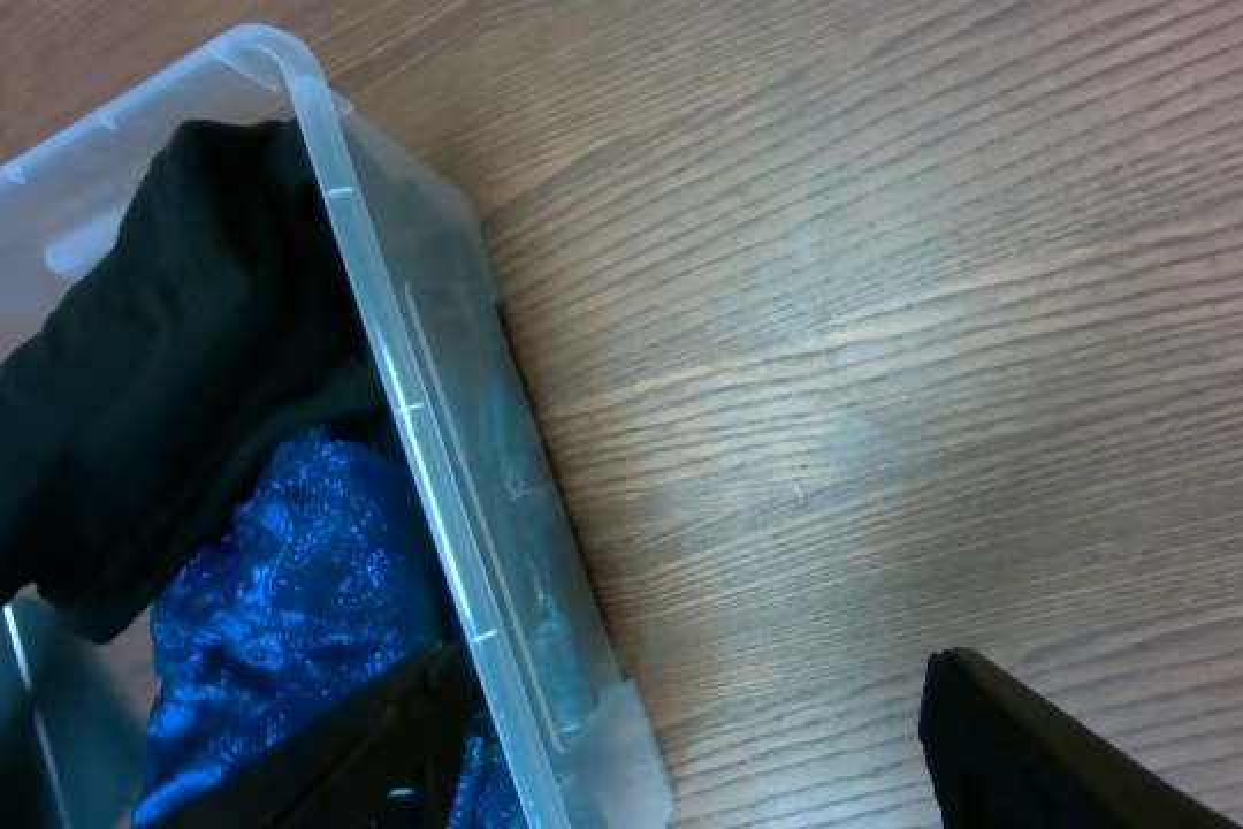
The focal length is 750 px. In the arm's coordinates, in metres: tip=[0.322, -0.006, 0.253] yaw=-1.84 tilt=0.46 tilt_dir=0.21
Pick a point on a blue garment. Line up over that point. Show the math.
Blue garment: at (298, 609)
Where the gripper would land: (822, 472)
Offset right in the image ≈ -0.191 m
Offset up in the image ≈ -0.046 m
Image right, in the arm's axes = (cos(yaw), sin(yaw)) = (cos(-1.84), sin(-1.84)) = (-0.266, -0.964)
Image up, in the arm's axes = (-sin(yaw), cos(yaw)) = (0.964, -0.266)
Move = offset right * image right + offset up * image up = -0.191 * (-0.266, -0.964) + (-0.046) * (0.964, -0.266) = (0.006, 0.196) m
Goal = tip + move = (0.322, -0.006) + (0.006, 0.196) = (0.328, 0.190) m
Length of the move = sqrt(0.006^2 + 0.196^2) = 0.196 m
Already lined up (within 0.02 m)? 0.196 >= 0.02, so no
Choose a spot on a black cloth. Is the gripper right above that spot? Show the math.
Black cloth: at (196, 355)
Where the gripper would land: (822, 472)
Offset right in the image ≈ -0.211 m
Offset up in the image ≈ 0.050 m
Image right, in the arm's axes = (cos(yaw), sin(yaw)) = (cos(-1.84), sin(-1.84)) = (-0.266, -0.964)
Image up, in the arm's axes = (-sin(yaw), cos(yaw)) = (0.964, -0.266)
Move = offset right * image right + offset up * image up = -0.211 * (-0.266, -0.964) + 0.050 * (0.964, -0.266) = (0.104, 0.190) m
Goal = tip + move = (0.322, -0.006) + (0.104, 0.190) = (0.426, 0.184) m
Length of the move = sqrt(0.104^2 + 0.190^2) = 0.217 m
Lined up (within 0.02 m)? 0.217 >= 0.02, so no
